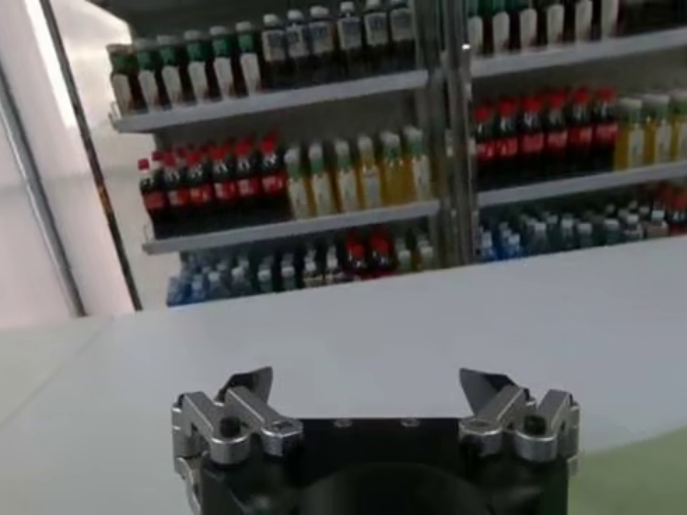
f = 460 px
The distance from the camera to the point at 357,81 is 1228 mm.
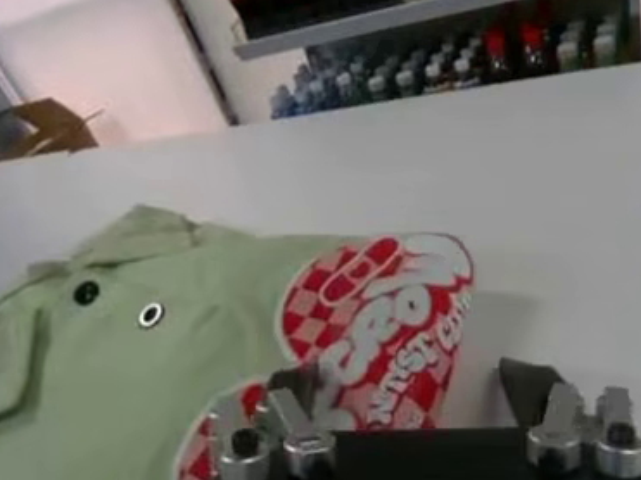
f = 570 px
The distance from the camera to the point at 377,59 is 1439 mm.
